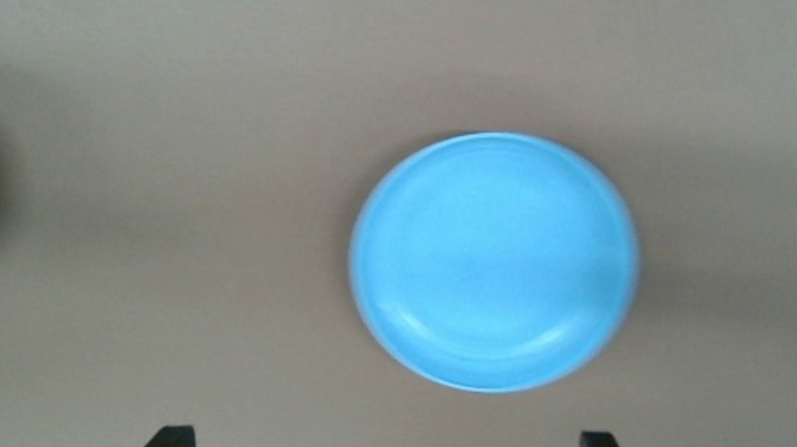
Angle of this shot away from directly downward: 18 degrees
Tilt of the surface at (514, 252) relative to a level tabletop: 3 degrees
